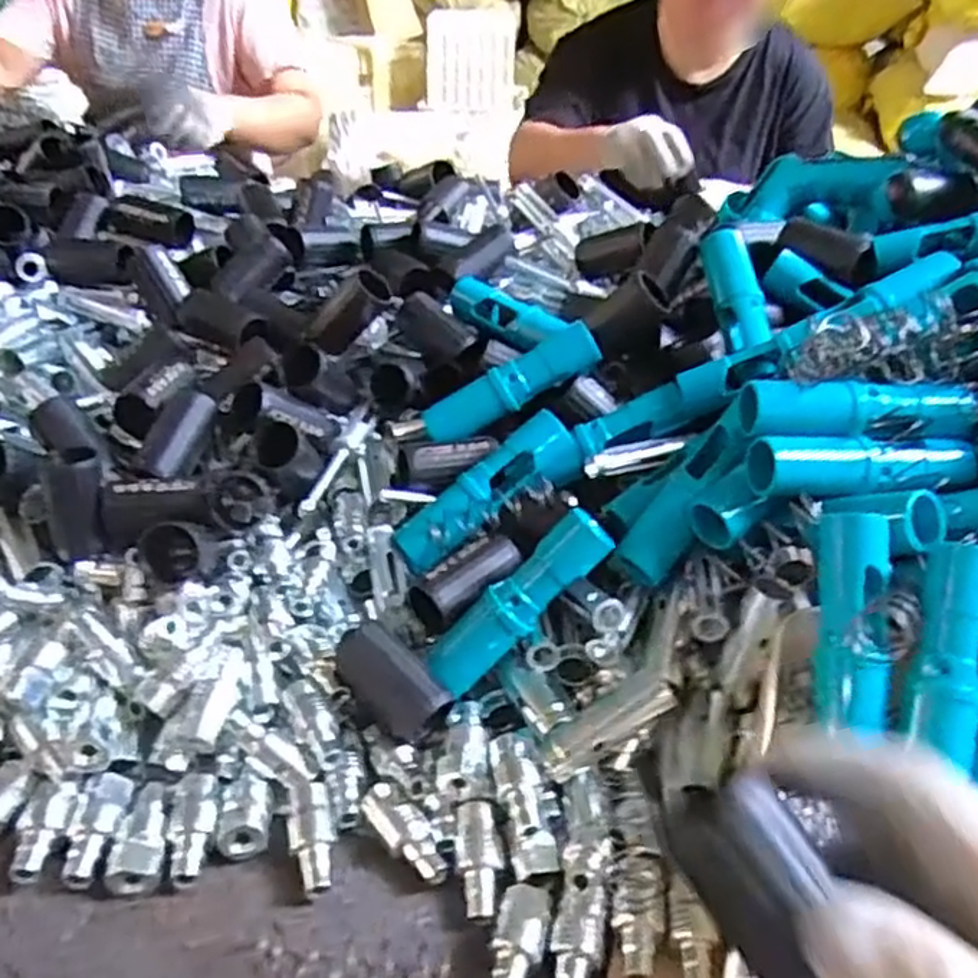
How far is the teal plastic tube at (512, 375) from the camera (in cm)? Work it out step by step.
Edge pixels: (425, 434), (595, 339)
Real size ≈ 12.5 cm
Size in pixels = √((595 - 425)² + (434 - 339)²) = 195 px
Focal length ≈ 880 px
Distance from the camera = focal length · real size / size in pixels = 880 · 12.5 / 195 = 56.4 cm
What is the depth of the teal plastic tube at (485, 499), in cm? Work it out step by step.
Edge pixels: (403, 560), (572, 433)
Real size ≈ 12.7 cm
Size in pixels = √((572 - 403)² + (560 - 433)²) = 211 px
Distance from the camera = focal length · real size / size in pixels = 880 · 12.7 / 211 = 53.0 cm
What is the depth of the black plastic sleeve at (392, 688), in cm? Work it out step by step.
Edge pixels: (343, 636), (430, 724)
Real size ≈ 6.4 cm
Size in pixels = √((430 - 343)² + (724 - 636)²) = 124 px
Distance from the camera = focal length · real size / size in pixels = 880 · 6.4 / 124 = 45.4 cm
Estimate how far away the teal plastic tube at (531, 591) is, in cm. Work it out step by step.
Edge pixels: (435, 680), (600, 525)
Real size ≈ 12.0 cm
Size in pixels = √((600 - 435)² + (680 - 525)²) = 226 px
Distance from the camera = focal length · real size / size in pixels = 880 · 12.0 / 226 = 46.7 cm
